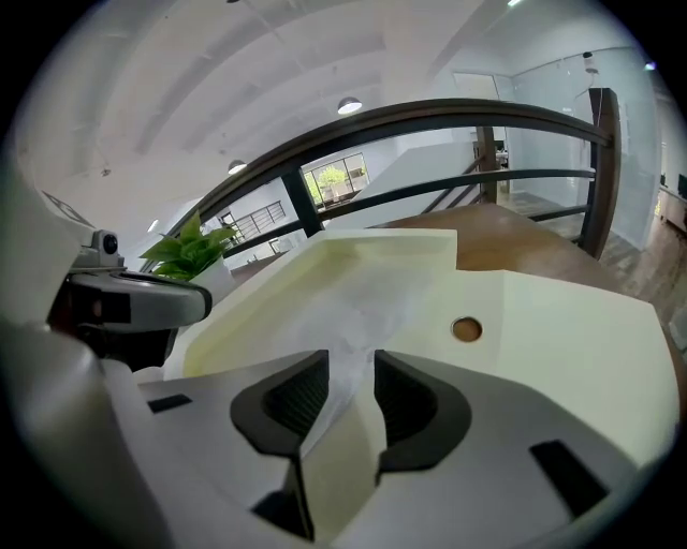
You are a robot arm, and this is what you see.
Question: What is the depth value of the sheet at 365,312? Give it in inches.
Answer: 6.9 in

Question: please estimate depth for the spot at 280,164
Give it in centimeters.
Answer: 38.5 cm

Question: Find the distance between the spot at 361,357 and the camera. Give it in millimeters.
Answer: 134 mm

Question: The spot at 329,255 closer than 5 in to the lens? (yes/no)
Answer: no

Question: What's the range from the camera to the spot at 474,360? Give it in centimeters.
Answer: 9.5 cm

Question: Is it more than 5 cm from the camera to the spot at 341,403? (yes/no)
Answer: yes

